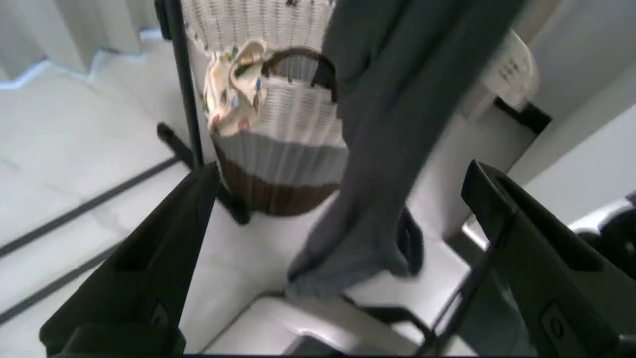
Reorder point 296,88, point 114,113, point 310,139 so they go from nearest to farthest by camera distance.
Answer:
point 296,88
point 310,139
point 114,113

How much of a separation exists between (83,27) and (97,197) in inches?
21.64

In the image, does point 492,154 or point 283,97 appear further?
point 492,154

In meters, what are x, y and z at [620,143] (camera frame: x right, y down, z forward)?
(0.510, -0.064, 0.540)

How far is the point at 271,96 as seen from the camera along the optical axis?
54.0 cm

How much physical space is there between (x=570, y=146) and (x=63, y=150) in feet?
4.02

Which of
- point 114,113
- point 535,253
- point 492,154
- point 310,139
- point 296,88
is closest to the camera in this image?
point 535,253

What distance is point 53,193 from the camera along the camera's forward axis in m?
0.81

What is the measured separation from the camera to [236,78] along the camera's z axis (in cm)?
47.6

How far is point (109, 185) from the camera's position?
856mm

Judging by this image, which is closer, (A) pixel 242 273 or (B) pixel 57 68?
(A) pixel 242 273

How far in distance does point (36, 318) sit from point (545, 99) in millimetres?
1671

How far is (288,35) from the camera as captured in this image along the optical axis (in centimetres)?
77.8

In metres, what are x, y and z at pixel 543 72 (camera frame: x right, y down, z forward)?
(0.824, -0.400, 1.168)

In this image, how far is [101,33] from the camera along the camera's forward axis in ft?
3.38

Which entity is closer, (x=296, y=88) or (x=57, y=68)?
(x=296, y=88)

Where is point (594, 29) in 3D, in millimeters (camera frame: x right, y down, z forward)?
(859, -472, 994)

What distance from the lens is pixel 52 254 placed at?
736mm

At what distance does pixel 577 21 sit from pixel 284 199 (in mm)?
1072

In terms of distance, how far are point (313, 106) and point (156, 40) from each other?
0.94m

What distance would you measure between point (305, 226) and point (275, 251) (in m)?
0.11

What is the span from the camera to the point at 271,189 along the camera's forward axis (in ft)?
2.56

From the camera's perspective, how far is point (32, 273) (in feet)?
2.32
